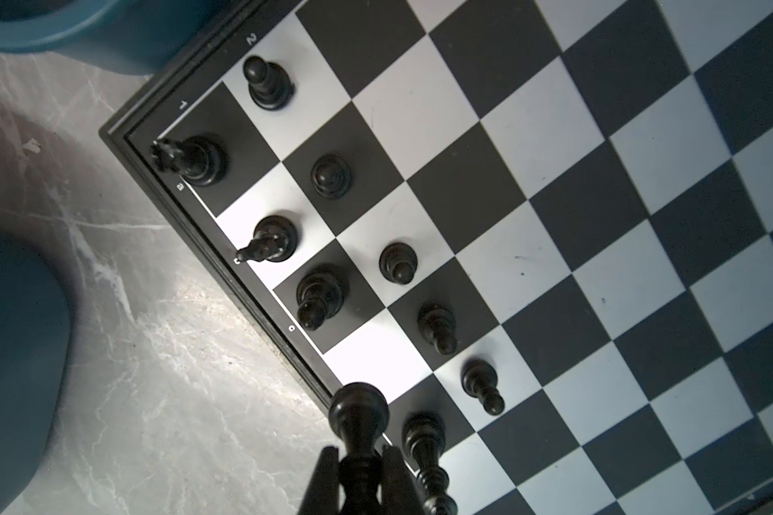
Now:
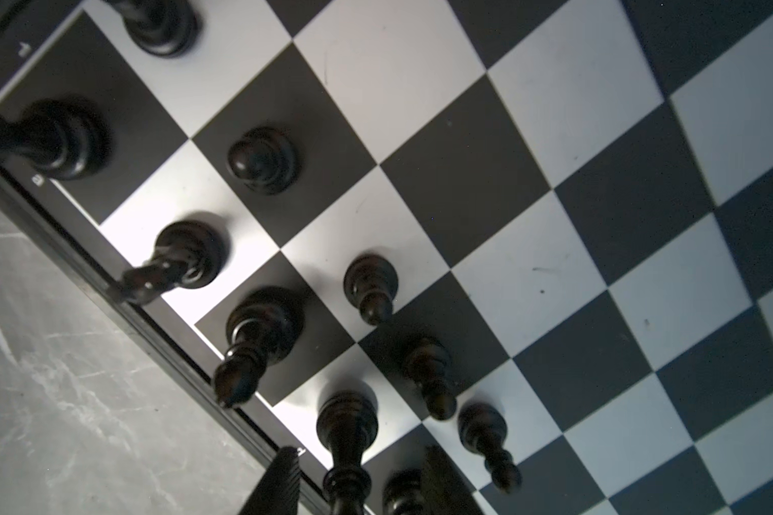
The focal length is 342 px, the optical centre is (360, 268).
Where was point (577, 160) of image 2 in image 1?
[545, 180]
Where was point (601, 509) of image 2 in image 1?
[577, 456]
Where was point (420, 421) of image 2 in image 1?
[432, 372]
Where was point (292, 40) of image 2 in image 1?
[351, 100]
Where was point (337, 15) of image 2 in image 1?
[380, 85]
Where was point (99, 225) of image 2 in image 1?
[216, 218]
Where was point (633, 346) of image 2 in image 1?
[594, 319]
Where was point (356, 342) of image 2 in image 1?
[386, 307]
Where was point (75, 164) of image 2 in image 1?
[210, 176]
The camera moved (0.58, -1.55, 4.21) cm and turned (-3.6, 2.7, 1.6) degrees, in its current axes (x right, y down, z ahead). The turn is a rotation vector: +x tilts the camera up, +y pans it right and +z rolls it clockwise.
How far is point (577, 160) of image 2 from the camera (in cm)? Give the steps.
Same point in image 1: (545, 180)
Lens distortion: small
Corrected for the turn = (545, 180) rotated by (3.6, -2.7, -1.6) degrees = (525, 154)
Shift in x = 525 - 577 = -52 px
Pixels from centre = 525 - 360 = 165 px
Depth = (focal length * move right - pixels from centre * move ahead) / shift = (342 * 0.58 - 165 * 4.21) / (-52) = (198.36 - 694.65) / (-52) = -496.29 / (-52) = 9.5 cm
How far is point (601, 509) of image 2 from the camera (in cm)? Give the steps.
Same point in image 1: (577, 456)
Lens distortion: small, but non-square pixels can throw off triangulation
Estimated depth ~ 12.9 cm
